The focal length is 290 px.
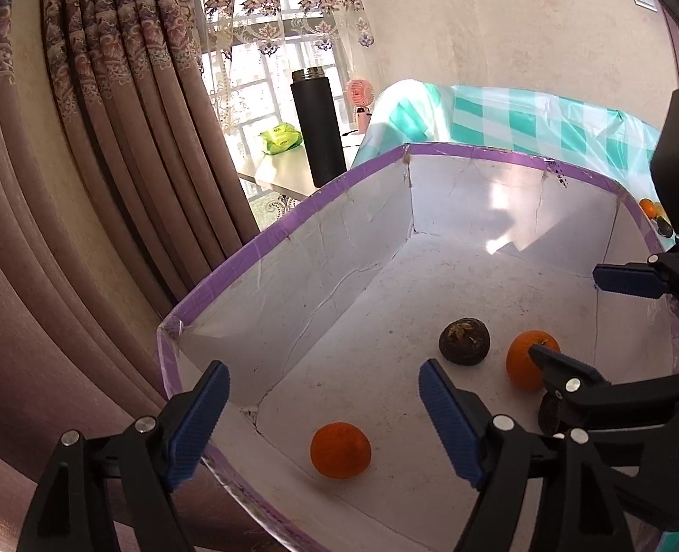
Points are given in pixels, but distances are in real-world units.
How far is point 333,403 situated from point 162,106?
0.68m

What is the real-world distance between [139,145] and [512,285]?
0.72 metres

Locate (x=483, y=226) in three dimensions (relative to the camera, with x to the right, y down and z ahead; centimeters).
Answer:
(16.4, -5.7, 30.4)

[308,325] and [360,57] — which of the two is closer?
[308,325]

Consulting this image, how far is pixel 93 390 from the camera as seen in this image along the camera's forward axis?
14.3 centimetres

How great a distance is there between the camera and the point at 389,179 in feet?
0.95

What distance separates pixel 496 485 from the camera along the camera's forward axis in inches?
1.80

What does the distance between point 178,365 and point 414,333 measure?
0.19 m

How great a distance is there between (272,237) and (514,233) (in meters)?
0.26

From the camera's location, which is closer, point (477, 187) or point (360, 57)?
point (477, 187)

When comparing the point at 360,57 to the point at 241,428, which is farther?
the point at 360,57

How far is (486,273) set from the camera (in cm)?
28.3

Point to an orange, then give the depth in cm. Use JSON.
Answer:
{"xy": [339, 450], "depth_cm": 14.8}

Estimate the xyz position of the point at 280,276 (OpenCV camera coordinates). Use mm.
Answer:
(-44, 1, 214)

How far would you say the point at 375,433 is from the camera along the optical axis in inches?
7.23

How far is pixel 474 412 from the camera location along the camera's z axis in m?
0.07

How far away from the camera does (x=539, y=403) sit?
0.543 ft

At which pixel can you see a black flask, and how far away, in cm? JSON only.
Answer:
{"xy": [317, 129], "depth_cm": 44.3}

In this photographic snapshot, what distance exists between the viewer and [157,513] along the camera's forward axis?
3.5 centimetres
